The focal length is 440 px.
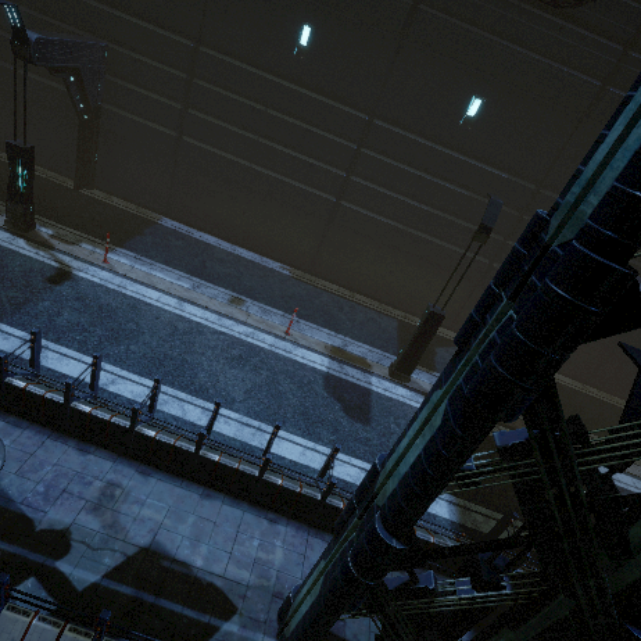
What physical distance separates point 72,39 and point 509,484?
17.2 m

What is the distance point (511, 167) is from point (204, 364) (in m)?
11.7

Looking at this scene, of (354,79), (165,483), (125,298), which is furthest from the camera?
(354,79)

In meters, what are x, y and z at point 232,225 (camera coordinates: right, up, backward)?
(-3.40, 3.62, -17.00)

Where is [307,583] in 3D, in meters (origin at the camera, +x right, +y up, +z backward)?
(-0.19, -3.56, -5.93)

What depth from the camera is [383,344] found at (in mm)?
14938

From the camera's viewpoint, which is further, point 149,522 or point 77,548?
point 149,522

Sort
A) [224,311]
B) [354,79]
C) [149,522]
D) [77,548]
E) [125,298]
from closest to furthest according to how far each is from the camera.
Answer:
[77,548] → [149,522] → [125,298] → [224,311] → [354,79]

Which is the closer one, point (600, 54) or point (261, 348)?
point (261, 348)

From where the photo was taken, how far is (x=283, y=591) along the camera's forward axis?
23.2 ft

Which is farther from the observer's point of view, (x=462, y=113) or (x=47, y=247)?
(x=462, y=113)

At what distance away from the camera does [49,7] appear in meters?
14.1

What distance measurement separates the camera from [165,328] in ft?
37.6

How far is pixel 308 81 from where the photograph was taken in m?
14.4

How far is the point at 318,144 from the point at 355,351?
23.2 ft

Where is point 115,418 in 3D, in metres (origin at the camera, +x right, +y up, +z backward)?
(-3.64, -1.75, -7.71)

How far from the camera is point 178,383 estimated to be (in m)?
9.99

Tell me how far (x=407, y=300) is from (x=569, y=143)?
7270mm

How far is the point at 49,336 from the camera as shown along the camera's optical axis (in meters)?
9.73

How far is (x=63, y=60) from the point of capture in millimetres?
12655

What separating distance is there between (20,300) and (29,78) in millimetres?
9672

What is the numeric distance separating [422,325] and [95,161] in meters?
13.1

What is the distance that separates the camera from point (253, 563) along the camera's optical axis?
7243 millimetres
